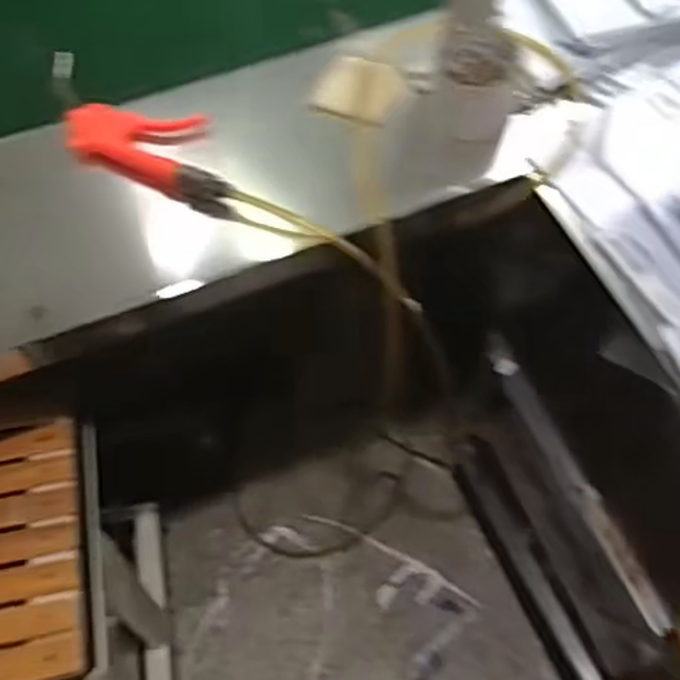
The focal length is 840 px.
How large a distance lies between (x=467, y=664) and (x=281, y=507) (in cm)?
37.0

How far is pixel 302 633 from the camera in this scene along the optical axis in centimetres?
127.6

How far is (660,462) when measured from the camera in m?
0.932

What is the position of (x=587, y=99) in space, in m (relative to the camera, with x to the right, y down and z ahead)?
(0.246, -0.239, 0.826)

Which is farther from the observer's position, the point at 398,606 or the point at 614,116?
the point at 398,606

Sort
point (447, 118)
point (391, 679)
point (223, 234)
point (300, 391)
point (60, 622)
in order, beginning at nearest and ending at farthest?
point (60, 622) → point (447, 118) → point (223, 234) → point (391, 679) → point (300, 391)

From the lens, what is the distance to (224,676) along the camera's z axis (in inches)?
48.50

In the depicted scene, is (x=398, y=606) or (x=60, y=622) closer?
(x=60, y=622)

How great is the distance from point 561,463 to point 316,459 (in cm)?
50.3

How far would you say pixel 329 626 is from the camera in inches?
50.11

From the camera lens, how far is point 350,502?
1368 mm

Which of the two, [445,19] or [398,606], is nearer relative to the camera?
[445,19]

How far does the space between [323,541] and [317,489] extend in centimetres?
8.6

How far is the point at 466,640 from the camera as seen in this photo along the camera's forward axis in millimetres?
1276

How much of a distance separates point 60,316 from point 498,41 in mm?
511

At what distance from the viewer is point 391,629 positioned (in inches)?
49.99

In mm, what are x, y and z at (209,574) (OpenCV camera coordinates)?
(-204, 367, 1322)

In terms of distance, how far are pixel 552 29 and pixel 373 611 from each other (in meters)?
0.866

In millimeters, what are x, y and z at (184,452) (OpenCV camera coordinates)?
(-249, 179, 1340)

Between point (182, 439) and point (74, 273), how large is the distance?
21.06 inches

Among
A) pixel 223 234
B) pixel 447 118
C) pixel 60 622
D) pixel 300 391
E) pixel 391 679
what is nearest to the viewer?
pixel 60 622

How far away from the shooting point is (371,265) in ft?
2.516

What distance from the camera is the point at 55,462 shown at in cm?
81.1
